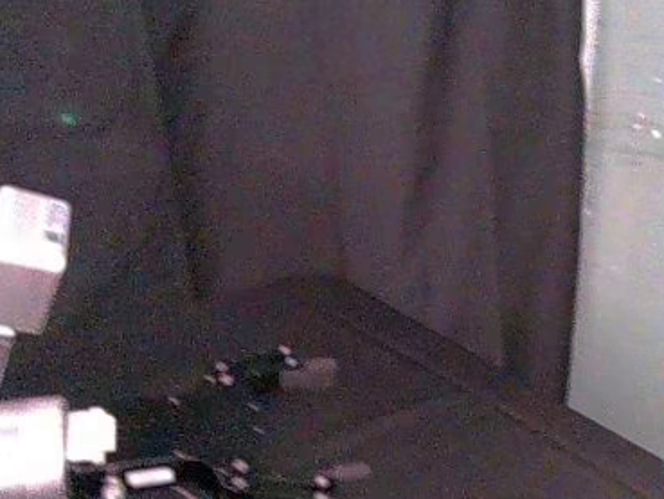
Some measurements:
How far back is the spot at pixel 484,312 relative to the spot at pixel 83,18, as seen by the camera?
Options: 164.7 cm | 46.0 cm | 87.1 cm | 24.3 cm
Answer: 24.3 cm
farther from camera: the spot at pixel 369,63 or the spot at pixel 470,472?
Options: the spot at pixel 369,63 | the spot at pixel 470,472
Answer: the spot at pixel 369,63
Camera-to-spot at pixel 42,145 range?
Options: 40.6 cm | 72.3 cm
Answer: 72.3 cm
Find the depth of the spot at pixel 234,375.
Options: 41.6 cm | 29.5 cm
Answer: 41.6 cm
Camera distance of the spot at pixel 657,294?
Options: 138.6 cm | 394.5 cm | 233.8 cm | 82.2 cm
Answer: 82.2 cm
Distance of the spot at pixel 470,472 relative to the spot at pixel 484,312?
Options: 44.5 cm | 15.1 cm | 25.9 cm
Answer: 44.5 cm
